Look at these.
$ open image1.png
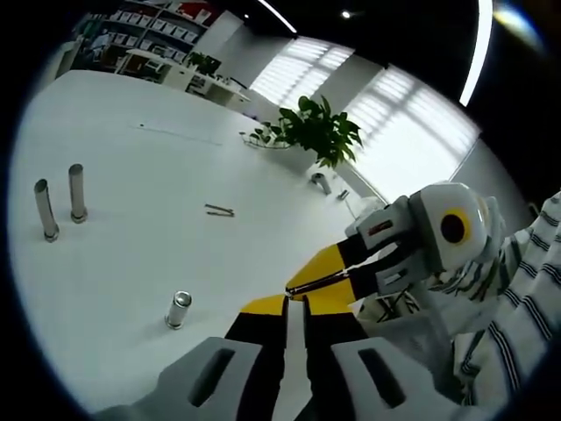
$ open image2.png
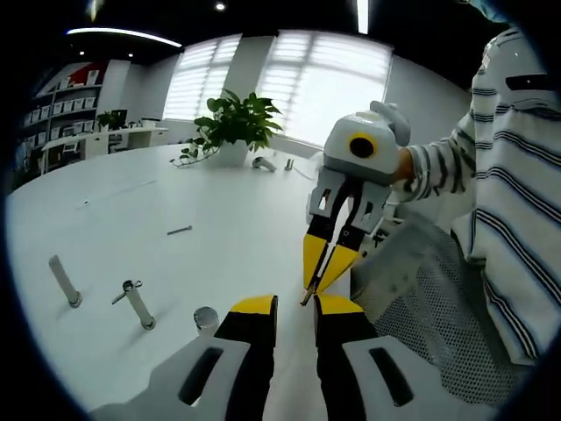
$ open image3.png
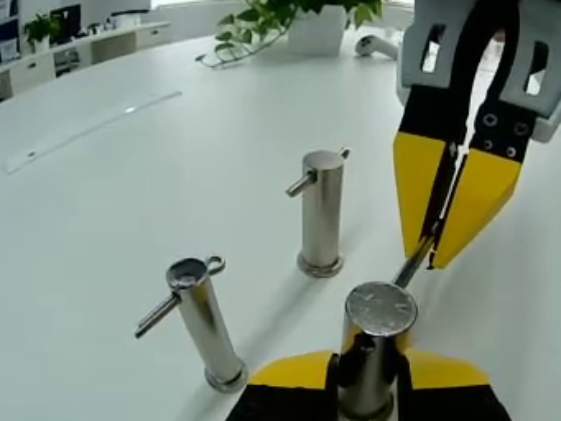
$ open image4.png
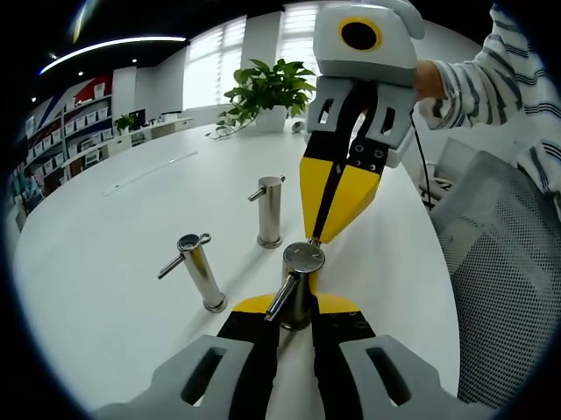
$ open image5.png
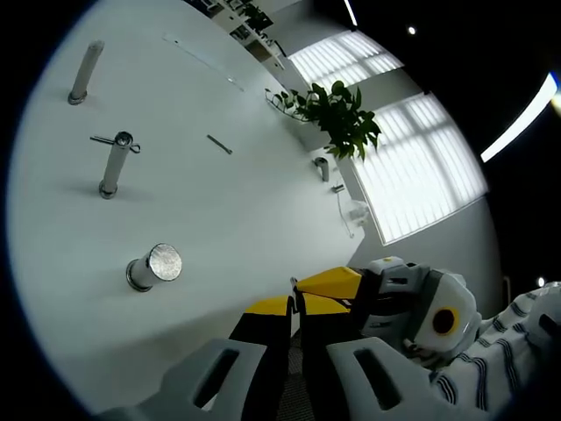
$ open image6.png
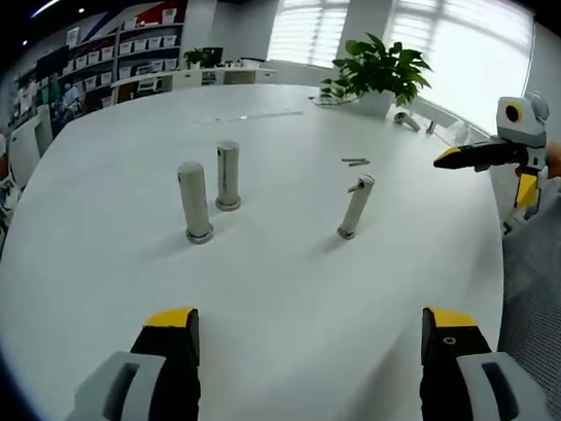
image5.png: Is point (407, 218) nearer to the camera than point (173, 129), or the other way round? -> It looks like point (173, 129) is nearer.
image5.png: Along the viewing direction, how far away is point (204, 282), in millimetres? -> Roughly 155mm.
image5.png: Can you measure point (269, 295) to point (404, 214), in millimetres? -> Straight line: 2349mm.
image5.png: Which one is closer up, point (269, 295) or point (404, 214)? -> Pretty sure it's point (269, 295).
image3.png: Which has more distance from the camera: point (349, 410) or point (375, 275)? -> Point (375, 275) is further away.
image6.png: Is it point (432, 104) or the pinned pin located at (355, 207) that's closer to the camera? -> It's the pinned pin located at (355, 207).
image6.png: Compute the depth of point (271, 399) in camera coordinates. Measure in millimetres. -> I'd say 88mm.
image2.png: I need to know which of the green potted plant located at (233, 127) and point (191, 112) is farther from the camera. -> Point (191, 112) is further.
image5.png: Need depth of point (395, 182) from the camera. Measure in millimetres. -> Its depth is about 2109mm.
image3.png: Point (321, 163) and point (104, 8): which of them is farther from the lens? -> Point (104, 8) is farther.
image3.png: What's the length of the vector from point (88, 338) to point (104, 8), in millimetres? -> Just about 5351mm.
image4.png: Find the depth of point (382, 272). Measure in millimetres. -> Depth: 154mm.
